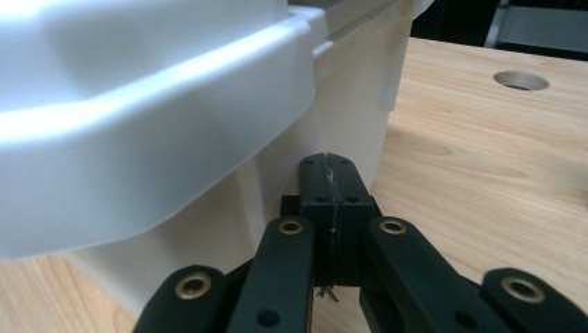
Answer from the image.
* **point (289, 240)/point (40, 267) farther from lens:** Point (40, 267)
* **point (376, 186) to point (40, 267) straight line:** 21.2 centimeters
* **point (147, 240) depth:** 6.8 centimeters
